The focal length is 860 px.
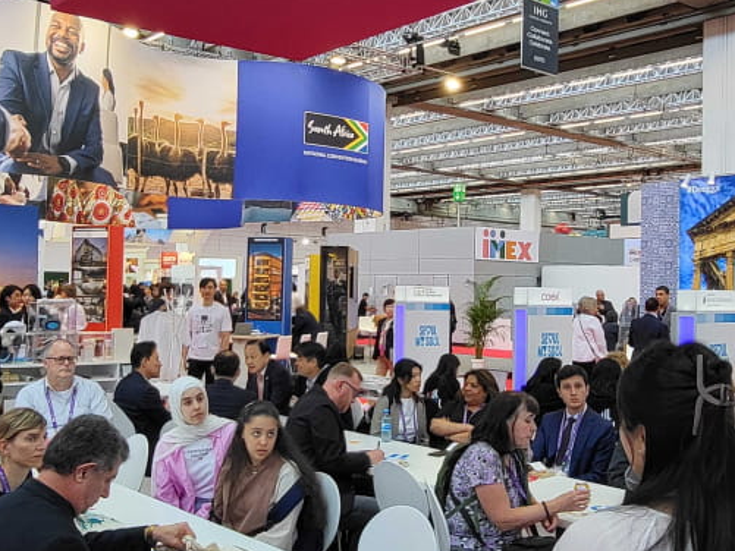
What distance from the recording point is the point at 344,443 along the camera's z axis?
4.31 metres

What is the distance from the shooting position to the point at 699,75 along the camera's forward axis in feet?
45.2

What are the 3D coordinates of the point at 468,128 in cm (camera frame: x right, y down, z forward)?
(221, -321, 1870)

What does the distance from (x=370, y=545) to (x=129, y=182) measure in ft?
20.0

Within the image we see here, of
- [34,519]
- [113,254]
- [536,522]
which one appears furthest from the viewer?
[113,254]

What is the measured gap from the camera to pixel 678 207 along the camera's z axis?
10773 millimetres

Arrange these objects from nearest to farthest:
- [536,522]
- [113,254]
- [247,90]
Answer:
1. [536,522]
2. [247,90]
3. [113,254]

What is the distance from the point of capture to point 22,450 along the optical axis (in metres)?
3.06

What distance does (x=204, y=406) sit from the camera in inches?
158

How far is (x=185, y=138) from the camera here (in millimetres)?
8593

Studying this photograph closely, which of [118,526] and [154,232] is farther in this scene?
[154,232]

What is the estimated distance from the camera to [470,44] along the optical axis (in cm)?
1257

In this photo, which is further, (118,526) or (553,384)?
(553,384)

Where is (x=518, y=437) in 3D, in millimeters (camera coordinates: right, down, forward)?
(576, 617, 3278)

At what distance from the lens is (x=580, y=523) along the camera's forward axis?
120cm

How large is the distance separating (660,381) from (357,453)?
3.20 metres

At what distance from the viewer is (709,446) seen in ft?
3.86

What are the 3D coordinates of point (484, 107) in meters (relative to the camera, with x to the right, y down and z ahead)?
(2.18, -3.12, 15.91)

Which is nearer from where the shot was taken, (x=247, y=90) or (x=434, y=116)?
(x=247, y=90)

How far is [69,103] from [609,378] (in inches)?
208

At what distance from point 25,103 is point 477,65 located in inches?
282

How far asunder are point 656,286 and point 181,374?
20.0 feet

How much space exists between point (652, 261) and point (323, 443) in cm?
803
